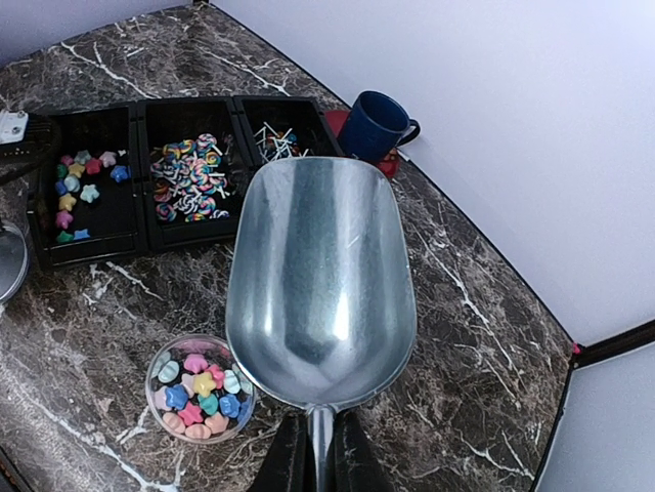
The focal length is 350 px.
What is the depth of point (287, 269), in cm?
11.8
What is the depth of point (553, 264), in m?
0.541
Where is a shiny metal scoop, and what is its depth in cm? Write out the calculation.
Position in the image: (321, 315)
Edges: (226, 324), (416, 324)
Size in the image = 416 − 226 = 190 px
Real size ≈ 5.7 cm
Distance from the camera = focal length × real size / size in the image = 350 × 5.7 / 190 = 10.5 cm
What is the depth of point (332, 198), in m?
0.132
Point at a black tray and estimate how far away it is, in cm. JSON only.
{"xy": [115, 222], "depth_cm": 35.4}
